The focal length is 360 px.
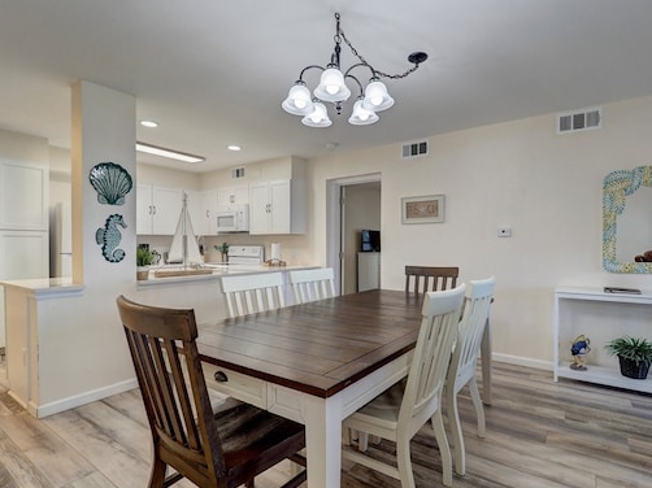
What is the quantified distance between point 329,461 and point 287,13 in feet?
6.82

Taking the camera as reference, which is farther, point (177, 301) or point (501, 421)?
point (177, 301)

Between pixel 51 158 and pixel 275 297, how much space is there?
4117mm

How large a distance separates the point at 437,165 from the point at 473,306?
2.59 meters

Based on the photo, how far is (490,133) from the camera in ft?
12.1

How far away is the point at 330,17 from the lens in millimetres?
1957

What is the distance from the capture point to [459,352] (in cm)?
189

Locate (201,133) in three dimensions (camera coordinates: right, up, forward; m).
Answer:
(-1.34, 1.21, 4.02)

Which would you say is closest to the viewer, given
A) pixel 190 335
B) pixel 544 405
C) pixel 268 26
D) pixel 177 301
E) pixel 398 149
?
pixel 190 335

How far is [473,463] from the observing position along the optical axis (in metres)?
1.92

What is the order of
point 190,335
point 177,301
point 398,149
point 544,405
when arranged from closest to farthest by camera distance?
point 190,335 < point 544,405 < point 177,301 < point 398,149

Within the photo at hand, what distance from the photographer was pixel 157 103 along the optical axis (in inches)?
126

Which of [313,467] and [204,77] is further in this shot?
[204,77]

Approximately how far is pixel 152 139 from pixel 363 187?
11.1 feet

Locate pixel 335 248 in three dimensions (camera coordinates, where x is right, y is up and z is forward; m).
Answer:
(0.15, -0.07, 5.13)

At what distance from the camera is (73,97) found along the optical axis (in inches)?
114

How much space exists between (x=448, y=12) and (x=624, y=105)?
2.23m

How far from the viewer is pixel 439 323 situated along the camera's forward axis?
1.44 m

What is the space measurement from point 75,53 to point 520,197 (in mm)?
3794

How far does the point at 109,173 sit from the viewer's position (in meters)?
2.92

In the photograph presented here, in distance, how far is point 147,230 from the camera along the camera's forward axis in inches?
214

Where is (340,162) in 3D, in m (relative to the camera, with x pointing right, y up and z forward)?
(0.22, 1.09, 4.89)
